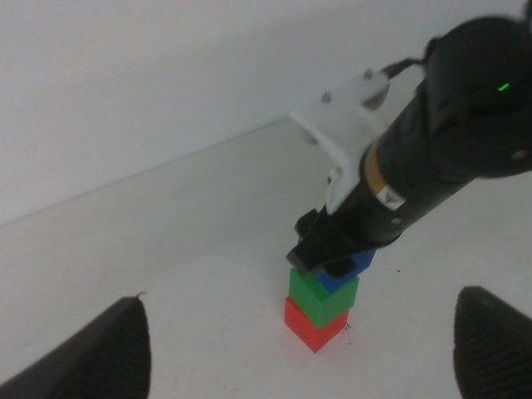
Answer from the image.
The green cube is located 0.37 m from the end effector's fingertips.
